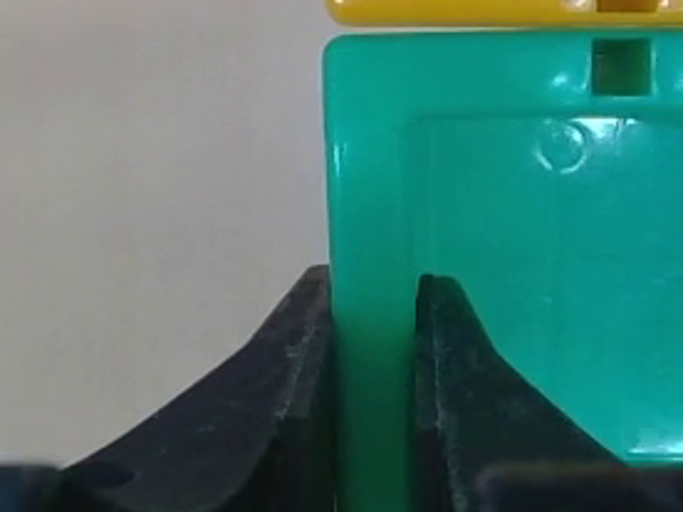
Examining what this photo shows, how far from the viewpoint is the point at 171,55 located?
24.6cm

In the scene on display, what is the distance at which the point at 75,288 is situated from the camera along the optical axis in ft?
0.882

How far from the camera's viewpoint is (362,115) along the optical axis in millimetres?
121

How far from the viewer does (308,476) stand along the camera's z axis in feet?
0.262

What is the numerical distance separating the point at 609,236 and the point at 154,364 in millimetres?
132

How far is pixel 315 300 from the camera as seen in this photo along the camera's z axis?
12.7cm

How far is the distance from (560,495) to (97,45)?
239 millimetres

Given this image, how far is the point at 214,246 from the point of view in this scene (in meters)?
0.251

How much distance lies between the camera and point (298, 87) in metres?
0.235

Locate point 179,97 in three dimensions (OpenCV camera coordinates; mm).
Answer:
(-41, -40, 247)

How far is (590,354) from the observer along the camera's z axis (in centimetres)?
18.6

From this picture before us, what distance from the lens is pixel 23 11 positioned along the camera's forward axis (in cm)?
26.0

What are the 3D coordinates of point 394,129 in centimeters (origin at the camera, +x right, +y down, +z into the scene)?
(0.7, -1.6, 12.0)

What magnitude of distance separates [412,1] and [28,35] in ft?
0.539

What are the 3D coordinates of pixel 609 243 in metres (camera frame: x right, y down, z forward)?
(0.052, -0.002, 0.184)

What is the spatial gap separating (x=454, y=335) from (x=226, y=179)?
0.471ft

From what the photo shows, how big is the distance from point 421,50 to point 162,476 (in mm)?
65

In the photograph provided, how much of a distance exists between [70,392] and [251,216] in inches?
2.98
